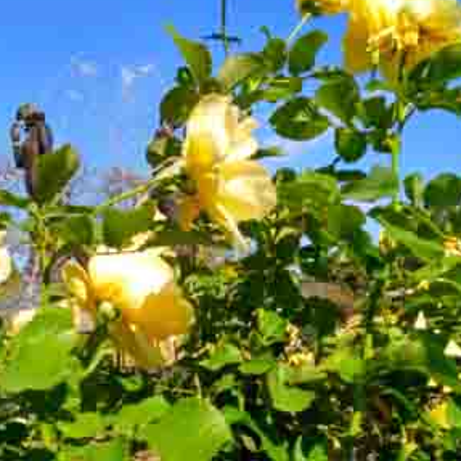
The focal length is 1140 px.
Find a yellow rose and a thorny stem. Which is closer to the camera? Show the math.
Yellow rose: at (225, 167), depth ~ 75.7 cm
Thorny stem: at (224, 15), depth ~ 96.0 cm
Comparison: 75.7 < 96.0
Closer to the camera: yellow rose
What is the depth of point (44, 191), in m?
0.786
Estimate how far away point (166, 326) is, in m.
0.725
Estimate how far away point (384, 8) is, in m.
0.866
